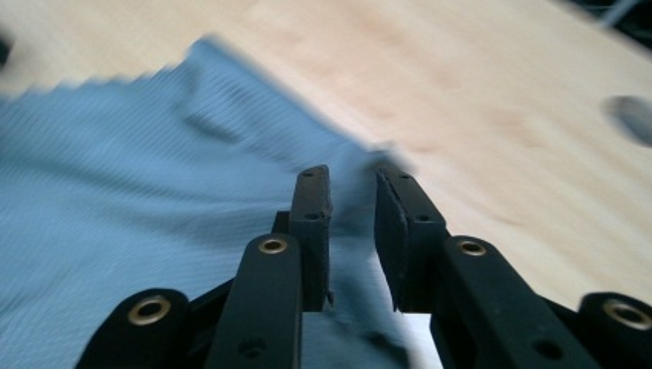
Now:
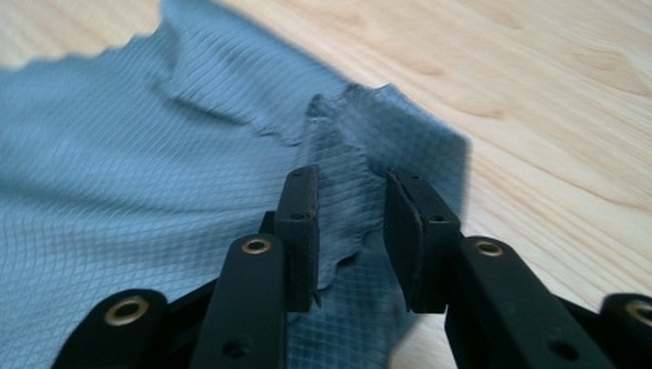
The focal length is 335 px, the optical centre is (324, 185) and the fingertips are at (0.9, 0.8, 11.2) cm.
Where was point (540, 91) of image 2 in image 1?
[462, 136]
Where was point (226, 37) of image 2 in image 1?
[232, 78]
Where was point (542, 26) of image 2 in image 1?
[470, 88]
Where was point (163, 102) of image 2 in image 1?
[181, 119]
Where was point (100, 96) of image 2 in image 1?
[134, 113]
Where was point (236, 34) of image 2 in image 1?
[239, 77]
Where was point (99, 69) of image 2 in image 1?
[134, 93]
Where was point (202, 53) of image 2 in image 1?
[213, 87]
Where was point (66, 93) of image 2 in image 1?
[111, 107]
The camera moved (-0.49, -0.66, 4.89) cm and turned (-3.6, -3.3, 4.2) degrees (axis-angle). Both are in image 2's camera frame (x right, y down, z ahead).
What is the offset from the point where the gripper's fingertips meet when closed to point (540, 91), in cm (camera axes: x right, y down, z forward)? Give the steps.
Match in image 1: (462, 136)
Lens distortion: small
With the camera's turn undone = (462, 136) rotated by (3.6, 3.3, -4.2) degrees = (482, 102)
Parallax in x = 482 - 540 = -58 px
Pixels from centre = 482 - 324 = 158 px
Depth = (focal length × move right - pixels from centre × move ahead) / parallax = (335 × (-0.49) - 158 × 4.89) / (-58) = (-164.15 - 772.62) / (-58) = -936.77 / (-58) = 16.2 cm
Right of the camera ≈ 10.6 cm
Down from the camera ≈ -4.6 cm
Offset = (right, down, depth) - fingertips = (10.6, -4.6, 16.2) - (0.9, 0.8, 11.2) = (9.7, -5.4, 5.0) cm
Would closing now pinch that exact spot? no
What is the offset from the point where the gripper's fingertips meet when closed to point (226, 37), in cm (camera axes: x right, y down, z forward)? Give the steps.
Match in image 1: (232, 78)
Lens distortion: small
With the camera's turn undone = (232, 78) rotated by (3.6, 3.3, -4.2) degrees = (242, 63)
Parallax in y = 63 - 37 = 26 px
Pixels from centre = 63 - 185 = -122 px
Depth = (focal length × move down - pixels from centre × move ahead) / parallax = (335 × (-0.66) - (-122) × 4.89) / 26 = (-221.1 - (-596.58)) / 26 = 375.48 / 26 = 14.4 cm
Right of the camera = (x - centre x) × depth / focal length = (226 - 324) × 14.4 / 335 = -4.2 cm
Down from the camera = (y - centre y) × depth / focal length = (37 - 185) × 14.4 / 335 = -6.4 cm
Offset = (right, down, depth) - fingertips = (-4.2, -6.4, 14.4) - (0.9, 0.8, 11.2) = (-5.1, -7.2, 3.2) cm
Would closing now pinch that exact spot? no
